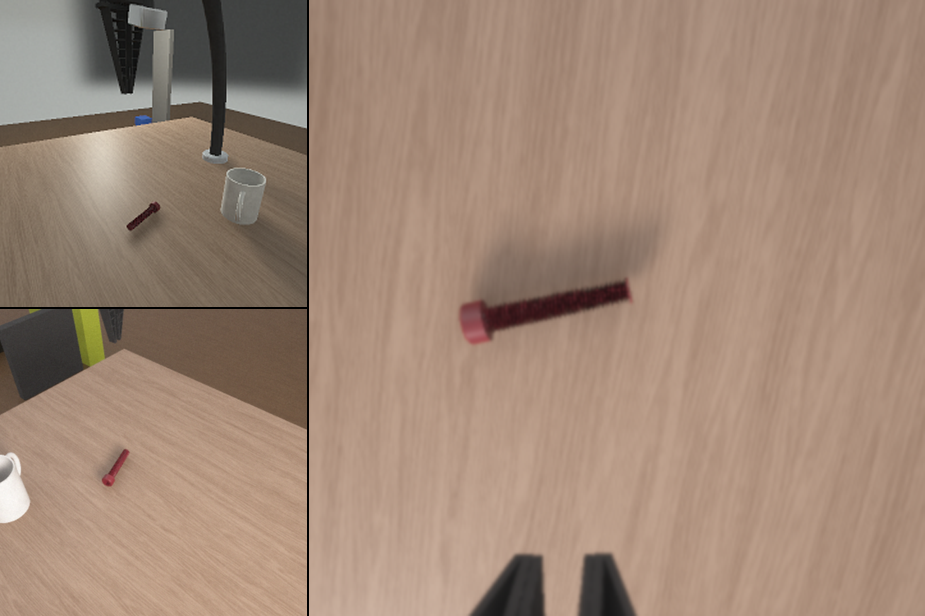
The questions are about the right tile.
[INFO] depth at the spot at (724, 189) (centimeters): 37.2
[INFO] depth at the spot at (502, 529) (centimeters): 40.2
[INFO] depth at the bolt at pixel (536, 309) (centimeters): 36.3
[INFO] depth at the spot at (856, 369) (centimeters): 38.6
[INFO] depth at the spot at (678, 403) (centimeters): 39.0
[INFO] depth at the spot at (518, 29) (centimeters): 36.0
